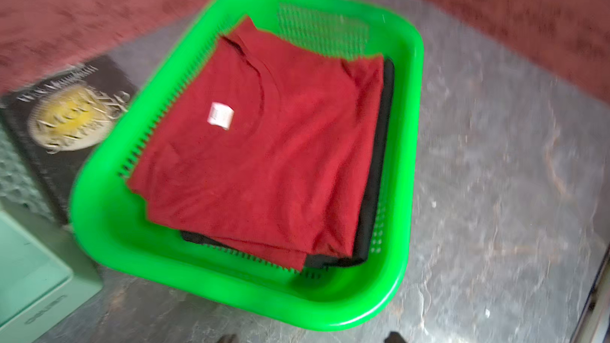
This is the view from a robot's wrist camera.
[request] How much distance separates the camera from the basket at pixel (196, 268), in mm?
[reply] 183
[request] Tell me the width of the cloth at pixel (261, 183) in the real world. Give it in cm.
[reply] 21.2
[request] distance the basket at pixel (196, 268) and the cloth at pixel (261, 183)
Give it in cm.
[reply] 10.8
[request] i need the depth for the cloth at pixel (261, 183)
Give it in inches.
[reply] 10.5
